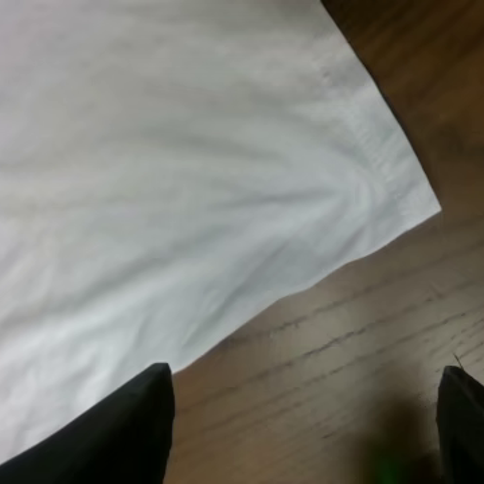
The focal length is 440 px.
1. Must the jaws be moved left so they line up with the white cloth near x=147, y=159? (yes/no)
Yes.
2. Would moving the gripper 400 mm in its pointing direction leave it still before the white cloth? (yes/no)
No.
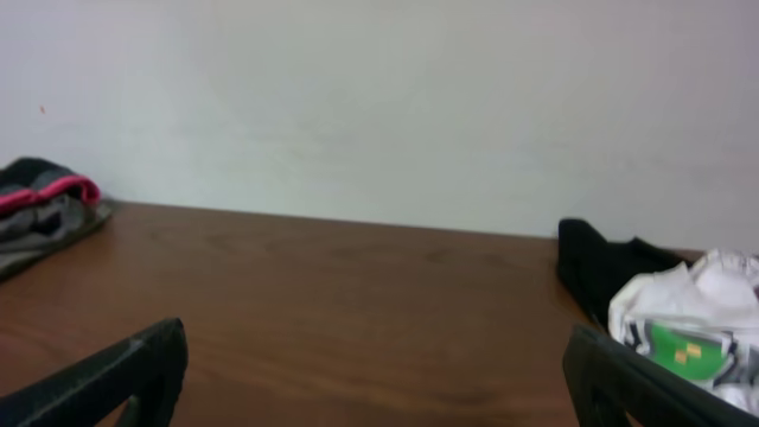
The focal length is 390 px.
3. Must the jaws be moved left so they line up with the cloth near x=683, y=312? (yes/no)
No.
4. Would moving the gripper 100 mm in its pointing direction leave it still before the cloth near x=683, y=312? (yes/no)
Yes.
